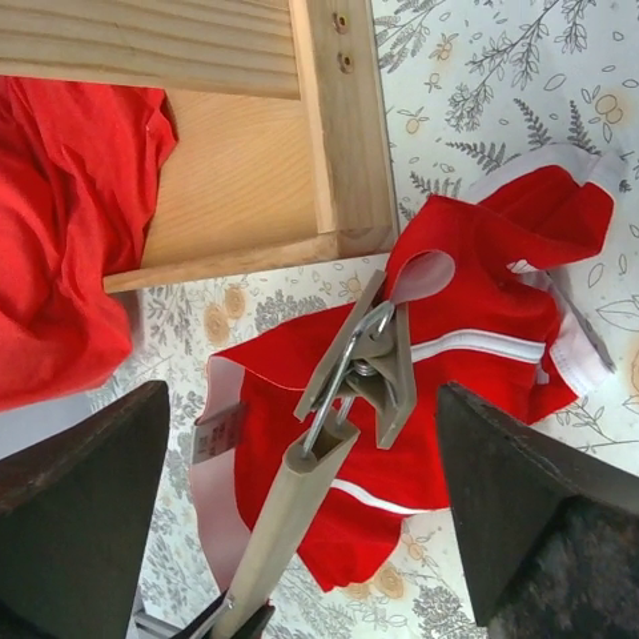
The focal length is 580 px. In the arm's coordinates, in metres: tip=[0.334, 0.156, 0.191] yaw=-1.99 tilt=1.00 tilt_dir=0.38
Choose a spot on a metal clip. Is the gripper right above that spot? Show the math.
Metal clip: at (364, 369)
Going straight down, the gripper lands at: (320, 387)
Offset right in the picture ≈ 0.006 m
Offset up in the picture ≈ 0.005 m
Picture right, in the arm's axes = (cos(yaw), sin(yaw)) = (cos(-1.99), sin(-1.99)) = (-0.407, -0.913)
Picture up, in the arm's axes = (-sin(yaw), cos(yaw)) = (0.913, -0.407)
Move = offset right × picture right + offset up × picture up = 0.006 × (-0.407, -0.913) + 0.005 × (0.913, -0.407) = (0.002, -0.008) m
Target = tip + move = (0.334, 0.156) + (0.002, -0.008) = (0.336, 0.148) m
Length of the move = √(0.002² + (-0.008)²) = 0.008 m
Lined up (within 0.02 m)? 0.008 < 0.02, so yes
